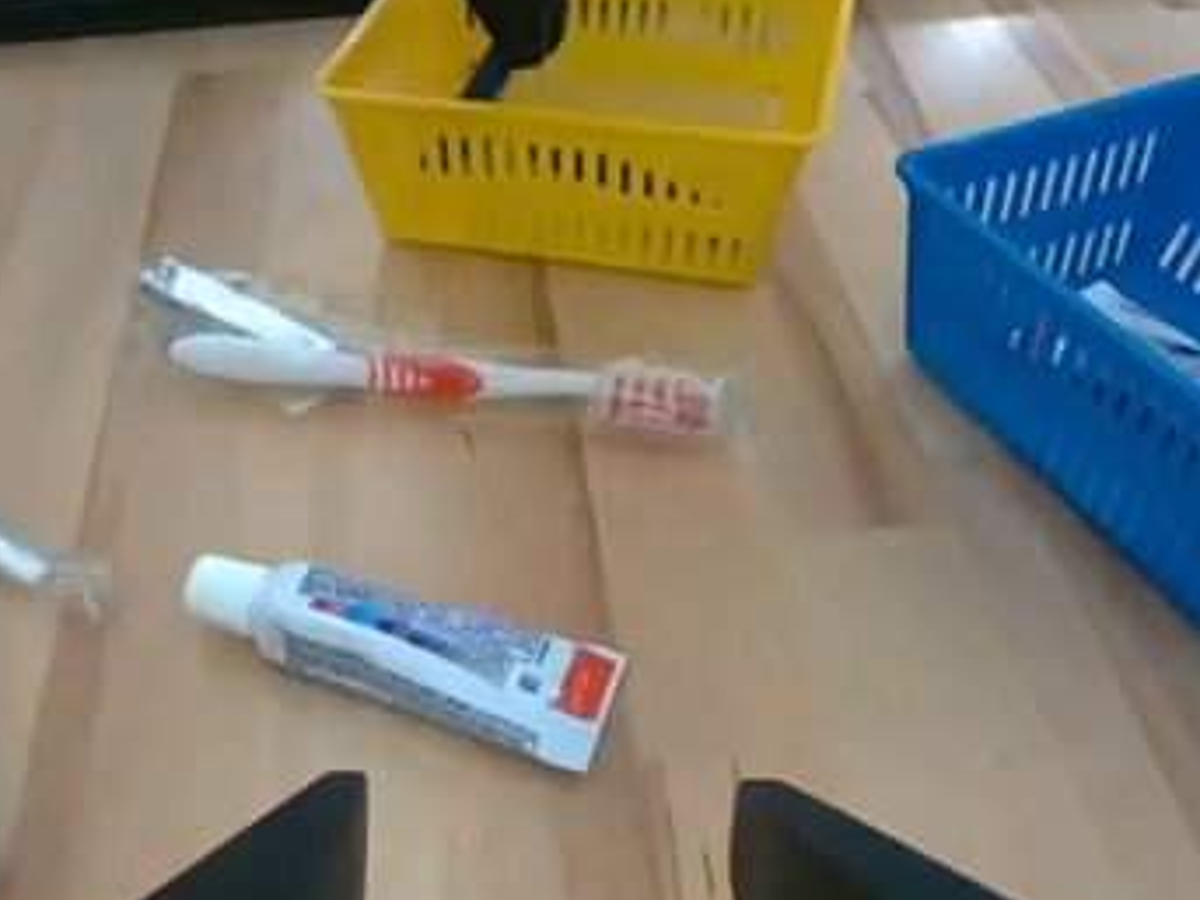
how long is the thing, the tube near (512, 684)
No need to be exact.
10 cm
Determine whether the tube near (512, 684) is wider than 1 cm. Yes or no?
Yes
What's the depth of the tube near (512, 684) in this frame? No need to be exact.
26 cm
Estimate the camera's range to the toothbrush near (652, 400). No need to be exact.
31 cm
